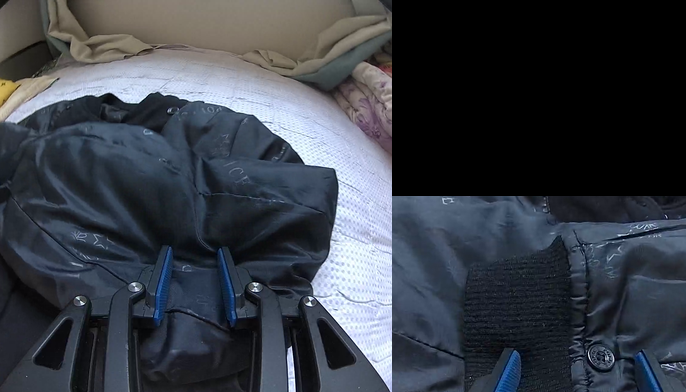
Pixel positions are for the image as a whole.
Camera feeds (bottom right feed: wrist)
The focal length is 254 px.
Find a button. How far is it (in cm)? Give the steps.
Location: (600, 356)
Opposite edges: (587, 350), (613, 365)
Apparent size = sqrt((613 - 587)**2 + (365 - 350)**2) = 30 px
Physical size ~ 1.3 cm
Depth = focal length * physical size / apparent size = 254 * 1.3 / 30 = 11.0 cm
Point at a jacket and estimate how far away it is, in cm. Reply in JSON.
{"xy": [417, 258], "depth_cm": 11.4}
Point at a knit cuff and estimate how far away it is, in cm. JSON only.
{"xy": [516, 308], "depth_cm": 11.4}
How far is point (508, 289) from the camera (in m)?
0.117
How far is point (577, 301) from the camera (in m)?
0.115
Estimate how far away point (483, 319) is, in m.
0.111
